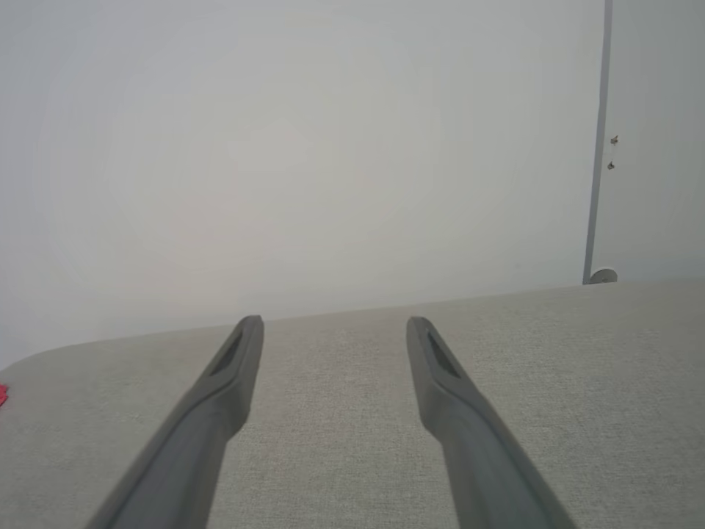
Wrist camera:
The distance from the camera to the surface at (647,121) is 559mm.
The surface at (17,487) lies at a distance from the surface at (311,218) of about 481mm.
The 3D distance between the surface at (652,45) and the surface at (205,129) comes to 645mm.
The surface at (311,218) has a depth from the camera of 604mm.
The camera is separated from the surface at (545,148) by 532mm.
Relative to the camera, the surface at (205,129) sits at a depth of 562mm.
From the viewpoint of this photo, the surface at (475,478) is 66mm away.
